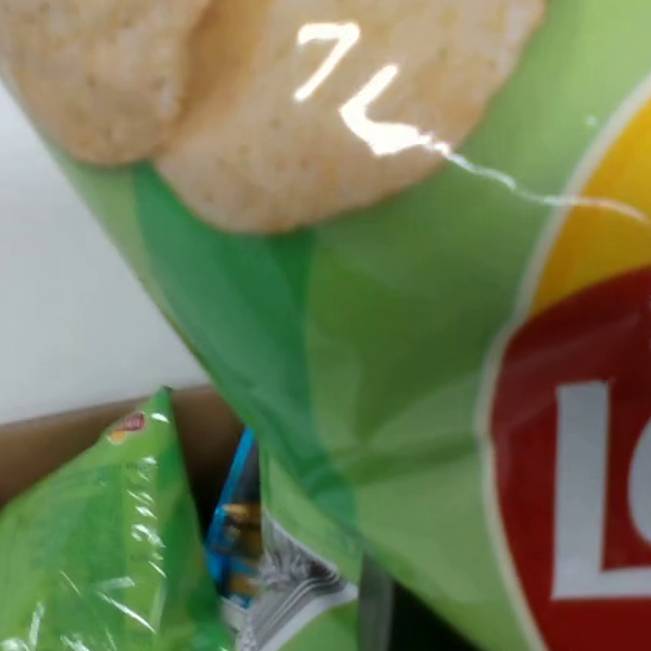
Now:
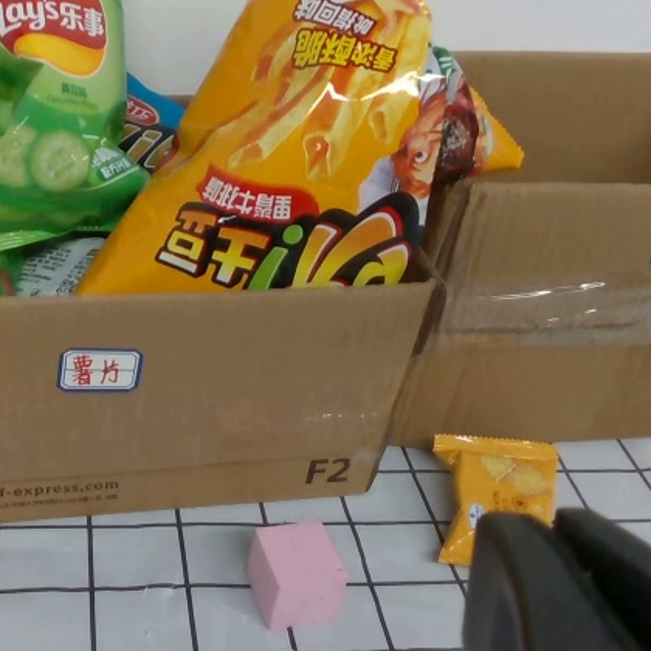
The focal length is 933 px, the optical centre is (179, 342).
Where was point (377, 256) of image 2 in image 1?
out of view
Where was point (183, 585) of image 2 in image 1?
out of view
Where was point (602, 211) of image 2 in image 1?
out of view
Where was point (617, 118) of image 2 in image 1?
out of view
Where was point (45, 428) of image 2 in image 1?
out of view
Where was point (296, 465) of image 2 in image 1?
out of view
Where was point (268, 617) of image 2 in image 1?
out of view
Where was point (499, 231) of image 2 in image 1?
out of view
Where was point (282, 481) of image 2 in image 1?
out of view
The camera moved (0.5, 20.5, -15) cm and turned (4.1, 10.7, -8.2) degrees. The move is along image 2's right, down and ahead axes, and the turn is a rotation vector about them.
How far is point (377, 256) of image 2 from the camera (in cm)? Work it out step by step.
In image 1: out of view, so can't triangulate
Estimated depth ≈ 48.2 cm
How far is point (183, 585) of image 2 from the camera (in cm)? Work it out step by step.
In image 1: out of view, so can't triangulate
Estimated depth ≈ 51.1 cm
